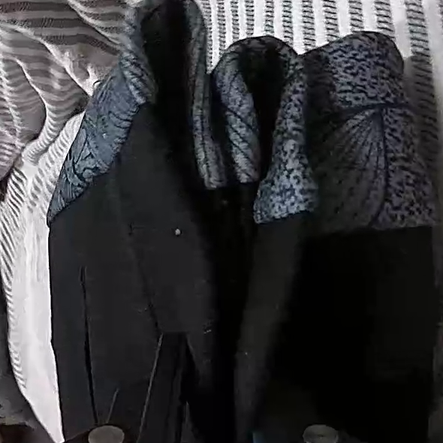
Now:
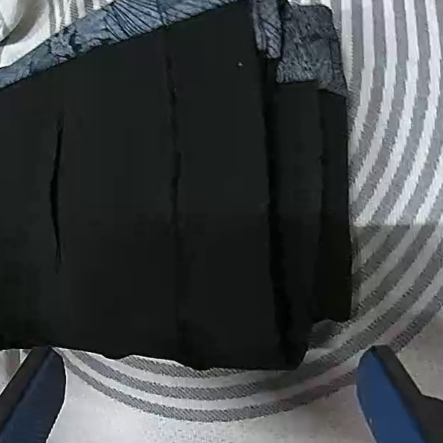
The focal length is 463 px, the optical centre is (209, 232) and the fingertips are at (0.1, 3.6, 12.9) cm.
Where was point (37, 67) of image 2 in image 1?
[65, 198]
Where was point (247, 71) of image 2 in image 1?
[187, 238]
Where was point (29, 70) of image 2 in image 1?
[62, 201]
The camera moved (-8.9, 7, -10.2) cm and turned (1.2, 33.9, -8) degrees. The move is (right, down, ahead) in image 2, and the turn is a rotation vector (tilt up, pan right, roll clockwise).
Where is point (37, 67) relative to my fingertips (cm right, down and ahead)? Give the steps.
Match in image 1: (65, 198)
Lens distortion: significant, but it mostly cancels in the depth
With the camera's turn undone = (65, 198) rotated by (-1.2, -33.9, 8) degrees = (-353, 137)
Shift in x = -353 − 37 = -390 px
Pixels from centre = -353 − 209 = -562 px
Depth = (focal length × move right − pixels from centre × move ahead) / shift = (463 × (-8.9) − (-562) × (-10.2)) / (-390) = (-4120.7 − 5732.4) / (-390) = -9853.1 / (-390) = 25.3 cm
Right of the camera ≈ -10.4 cm
Down from the camera ≈ -10.0 cm
From the fingertips = (right, down, depth) − fingertips = (-10.4, -10.0, 25.3) − (0.1, 3.6, 12.9) = (-10.5, -13.6, 12.4) cm
If I closed now, would that point be between the fingertips? no
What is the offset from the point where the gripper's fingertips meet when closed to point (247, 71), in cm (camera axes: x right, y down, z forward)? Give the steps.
Match in image 1: (187, 238)
Lens distortion: small
With the camera's turn undone = (187, 238) rotated by (-1.2, -33.9, 8) degrees = (-136, 224)
Shift in x = -136 − 247 = -383 px
Pixels from centre = -136 − 209 = -345 px
Depth = (focal length × move right − pixels from centre × move ahead) / shift = (463 × (-8.9) − (-345) × (-10.2)) / (-383) = (-4120.7 − 3519) / (-383) = -7639.7 / (-383) = 19.9 cm
Right of the camera ≈ 1.7 cm
Down from the camera ≈ -7.2 cm
From the fingertips = (right, down, depth) − fingertips = (1.7, -7.2, 19.9) − (0.1, 3.6, 12.9) = (1.6, -10.8, 7.0) cm
If I closed now, would that point be between the fingertips? no
